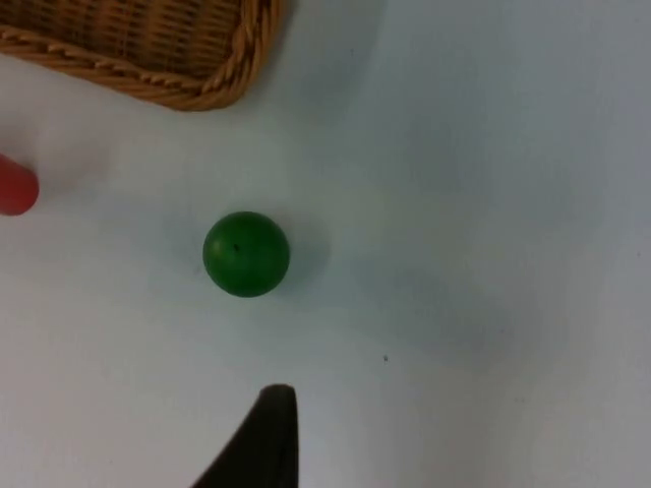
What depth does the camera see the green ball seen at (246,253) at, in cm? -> Around 30.7 cm.
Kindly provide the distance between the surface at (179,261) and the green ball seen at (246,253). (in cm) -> Around 5.8 cm.
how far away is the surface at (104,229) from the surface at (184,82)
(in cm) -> Around 9.6 cm.
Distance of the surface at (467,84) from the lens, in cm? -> Around 36.0 cm.
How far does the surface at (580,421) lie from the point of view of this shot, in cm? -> Around 32.8 cm.
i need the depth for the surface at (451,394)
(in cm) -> Around 33.2 cm.
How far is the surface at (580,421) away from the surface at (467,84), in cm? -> Around 19.6 cm.
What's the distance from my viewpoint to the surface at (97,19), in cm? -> Around 35.9 cm.
